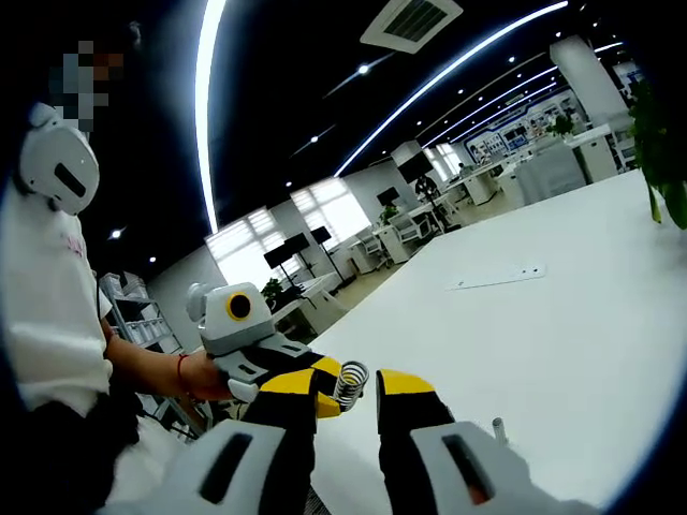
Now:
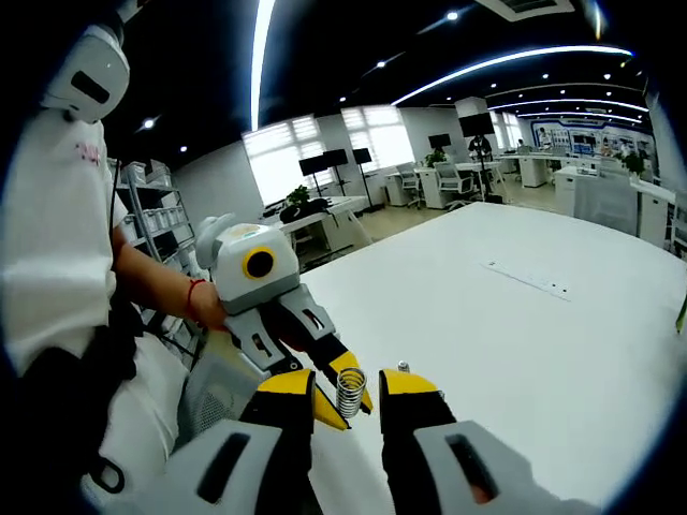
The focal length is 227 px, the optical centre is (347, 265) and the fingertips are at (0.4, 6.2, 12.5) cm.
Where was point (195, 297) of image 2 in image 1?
[185, 367]
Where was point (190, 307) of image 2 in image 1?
[181, 378]
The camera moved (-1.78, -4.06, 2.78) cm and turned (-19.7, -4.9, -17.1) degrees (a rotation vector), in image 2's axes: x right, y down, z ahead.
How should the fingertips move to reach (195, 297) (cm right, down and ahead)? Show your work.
Same point in image 1: (185, 367)
Lens distortion: too large to triangulate
Estimated depth ≈ 22.3 cm
Right of the camera ≈ -18.0 cm
Down from the camera ≈ 3.8 cm
From the fingertips = (right, down, depth) − fingertips = (-18.0, 3.8, 22.3) − (0.4, 6.2, 12.5) = (-18.4, -2.4, 9.8) cm
Between the fingers? no
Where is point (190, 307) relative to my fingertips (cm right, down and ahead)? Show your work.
Same point in image 1: (181, 378)
Lens distortion: too large to triangulate
Estimated depth ≈ 23.2 cm
Right of the camera ≈ -19.8 cm
Down from the camera ≈ 5.2 cm
From the fingertips = (right, down, depth) − fingertips = (-19.8, 5.2, 23.2) − (0.4, 6.2, 12.5) = (-20.2, -1.0, 10.7) cm
Between the fingers? no
